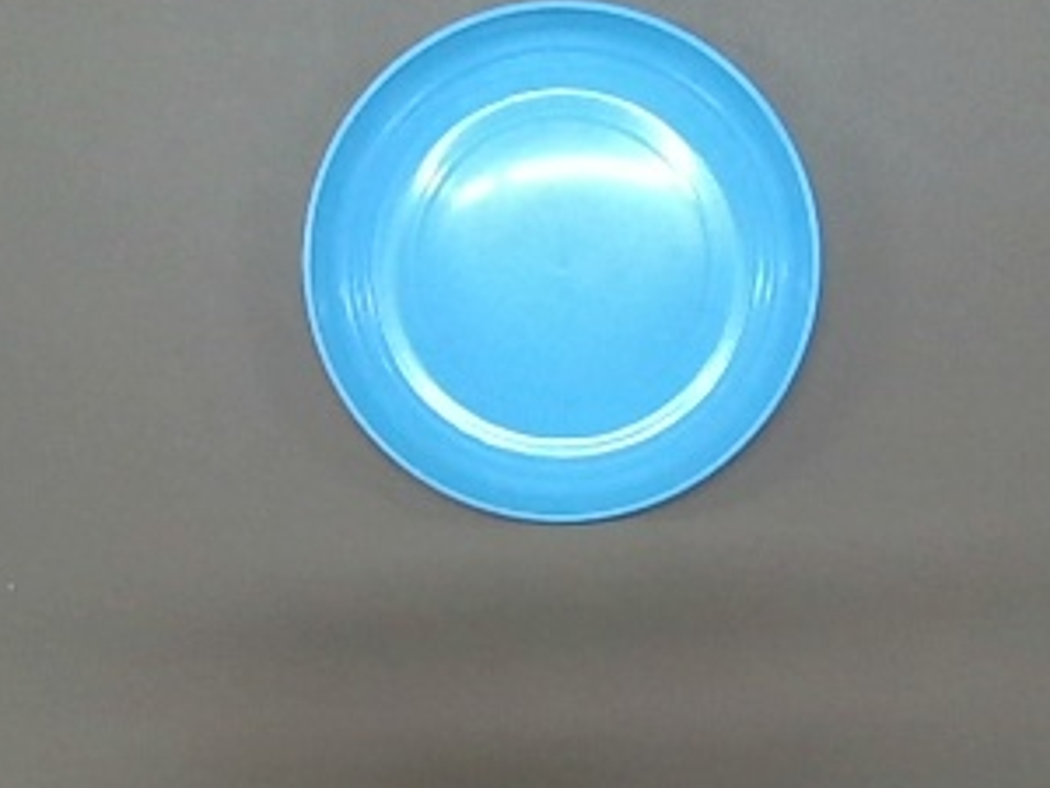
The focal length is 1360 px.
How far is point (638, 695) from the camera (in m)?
0.560
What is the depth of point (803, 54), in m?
0.528
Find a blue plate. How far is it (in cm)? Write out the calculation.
Location: (565, 215)
Opposite edges: (561, 1), (561, 520)
Span in the image = 520 − 1 = 519 px
True span ≈ 19.7 cm
Depth = focal length × true span / span in the image = 1360 × 19.7 / 519 = 51.6 cm
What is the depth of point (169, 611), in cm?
56.3
